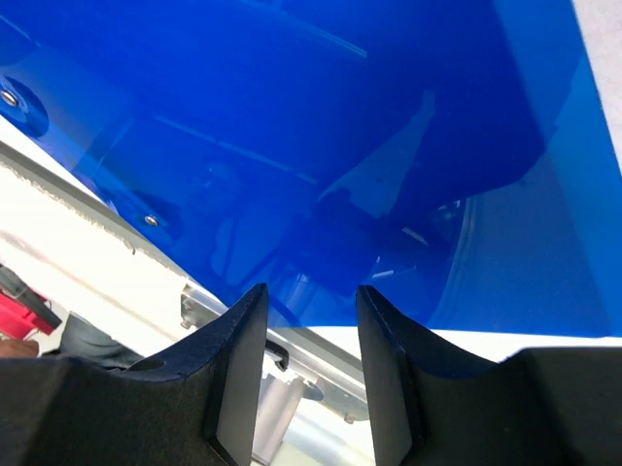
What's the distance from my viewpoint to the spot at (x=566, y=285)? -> Roughly 13.0 cm
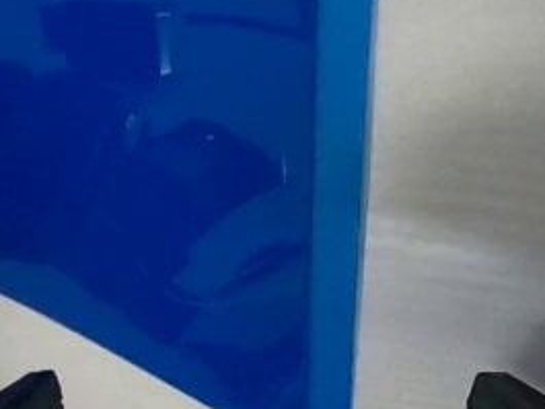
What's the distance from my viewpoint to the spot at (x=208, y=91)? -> Roughly 17.6 cm
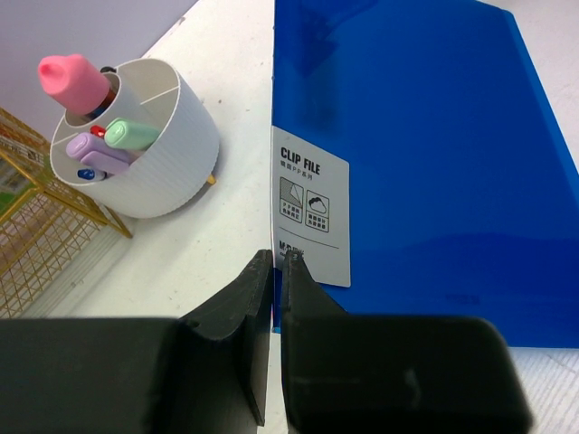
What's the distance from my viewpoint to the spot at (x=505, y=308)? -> Roughly 20.9 cm
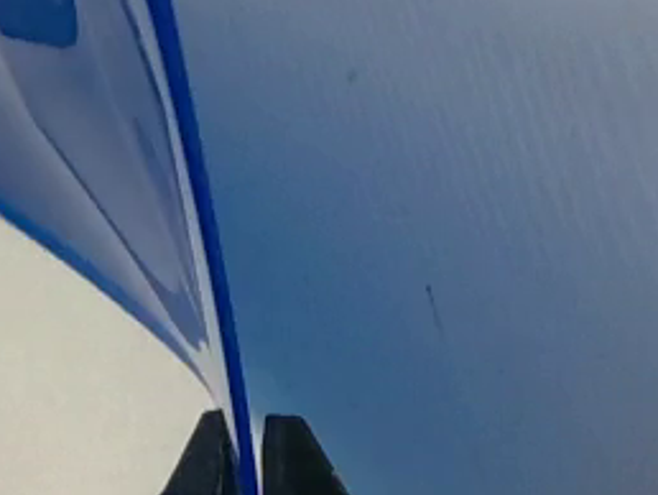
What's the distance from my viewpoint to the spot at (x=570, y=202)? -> Roughly 19.6 cm
